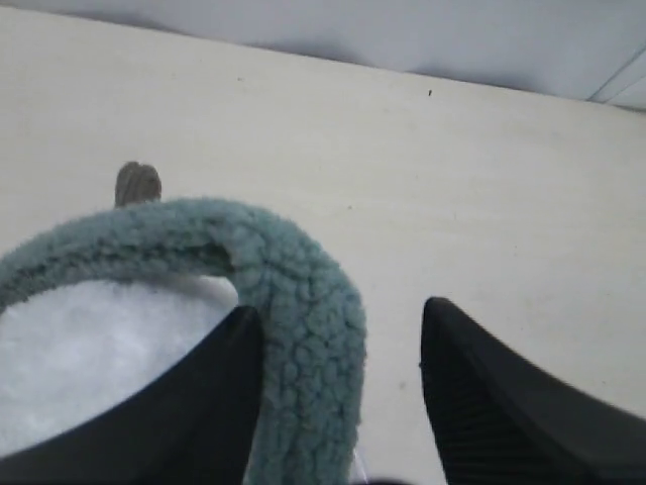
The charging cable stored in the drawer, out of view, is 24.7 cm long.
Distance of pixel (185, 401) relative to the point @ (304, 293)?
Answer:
52 mm
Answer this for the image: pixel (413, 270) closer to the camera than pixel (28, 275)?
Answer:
No
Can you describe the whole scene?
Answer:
A fuzzy blue-green item curves over a white object on a pale surface, with a small brownish-grey thing poking up behind it. Two dark gripper fingers reach in from the bottom edge, and a plain light grey area runs along the top.
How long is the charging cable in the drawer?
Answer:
24.7 cm
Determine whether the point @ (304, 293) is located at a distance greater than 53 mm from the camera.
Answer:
Yes
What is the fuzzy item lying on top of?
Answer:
The fuzzy item is lying over a smooth white object.
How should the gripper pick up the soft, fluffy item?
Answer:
Pinch a fold gently and lift slowly.
